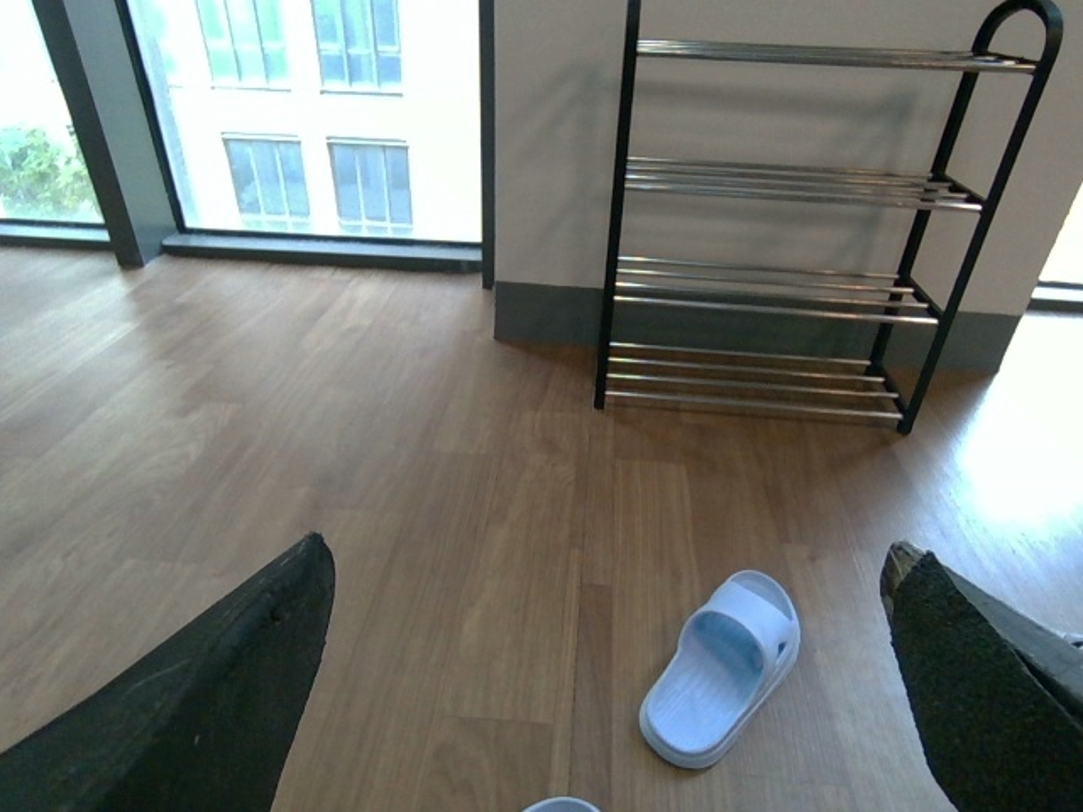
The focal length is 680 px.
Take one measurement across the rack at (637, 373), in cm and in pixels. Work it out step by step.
Real span ~ 49.3 cm
Edge pixels: (613, 188), (991, 217)
Span in pixels = sqrt((991 - 613)**2 + (217 - 188)**2) = 379 px
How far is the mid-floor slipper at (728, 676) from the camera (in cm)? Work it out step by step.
Real span ~ 9.2 cm
Edge pixels: (681, 639), (762, 703)
Span in pixels = sqrt((762 - 681)**2 + (703 - 639)**2) = 103 px
Distance from the camera = focal length * real span / span in pixels = 680 * 9.2 / 103 = 60.7 cm
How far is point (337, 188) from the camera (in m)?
1.742
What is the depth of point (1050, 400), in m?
1.110
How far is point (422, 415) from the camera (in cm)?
107.2
